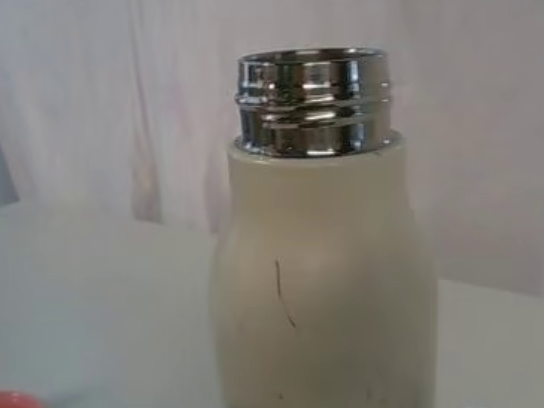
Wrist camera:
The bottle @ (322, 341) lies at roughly one hundred forty-one millimetres from the camera.
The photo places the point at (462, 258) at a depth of five hundred fifty-five millimetres.
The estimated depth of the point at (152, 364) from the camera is four hundred thirty-three millimetres.
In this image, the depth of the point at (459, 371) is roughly three hundred eighty-nine millimetres.
